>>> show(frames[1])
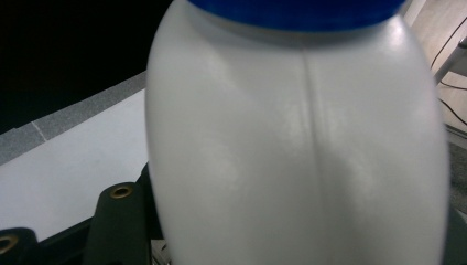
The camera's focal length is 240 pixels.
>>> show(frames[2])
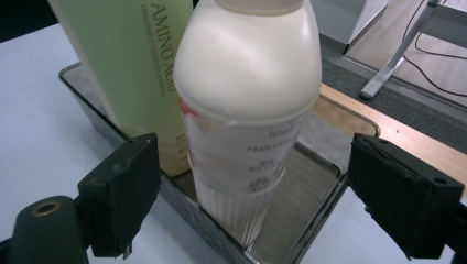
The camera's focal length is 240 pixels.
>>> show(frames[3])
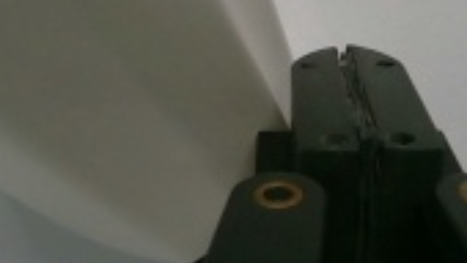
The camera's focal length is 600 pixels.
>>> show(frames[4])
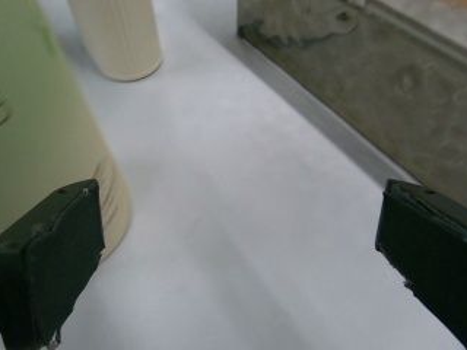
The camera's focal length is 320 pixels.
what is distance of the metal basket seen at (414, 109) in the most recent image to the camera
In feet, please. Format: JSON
{"answer_ft": 0.6}
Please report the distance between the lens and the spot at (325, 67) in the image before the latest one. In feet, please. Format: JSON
{"answer_ft": 0.3}
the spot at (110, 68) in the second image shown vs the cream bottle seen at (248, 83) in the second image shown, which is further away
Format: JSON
{"answer": "spot at (110, 68) in the second image shown"}
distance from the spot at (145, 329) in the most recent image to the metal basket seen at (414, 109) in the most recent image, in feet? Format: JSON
{"answer_ft": 0.6}
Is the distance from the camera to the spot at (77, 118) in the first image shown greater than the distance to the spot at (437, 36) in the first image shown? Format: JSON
{"answer": false}
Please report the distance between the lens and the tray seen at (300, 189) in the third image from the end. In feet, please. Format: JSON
{"answer_ft": 0.8}
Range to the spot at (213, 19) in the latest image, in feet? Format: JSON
{"answer_ft": 1.0}
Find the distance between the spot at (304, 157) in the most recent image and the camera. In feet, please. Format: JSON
{"answer_ft": 0.7}
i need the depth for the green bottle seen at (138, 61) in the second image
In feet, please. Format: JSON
{"answer_ft": 0.4}
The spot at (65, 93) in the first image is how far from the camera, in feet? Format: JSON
{"answer_ft": 4.0}
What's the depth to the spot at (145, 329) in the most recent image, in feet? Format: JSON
{"answer_ft": 0.5}
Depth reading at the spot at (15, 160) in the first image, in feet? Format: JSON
{"answer_ft": 1.1}
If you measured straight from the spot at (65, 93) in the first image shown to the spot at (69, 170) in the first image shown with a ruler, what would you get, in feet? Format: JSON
{"answer_ft": 3.7}
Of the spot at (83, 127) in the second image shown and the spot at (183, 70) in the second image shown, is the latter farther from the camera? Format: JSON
{"answer": false}
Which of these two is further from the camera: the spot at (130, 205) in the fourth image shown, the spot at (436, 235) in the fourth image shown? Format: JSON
{"answer": "spot at (130, 205) in the fourth image shown"}
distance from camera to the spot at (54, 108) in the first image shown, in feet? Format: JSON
{"answer_ft": 4.0}
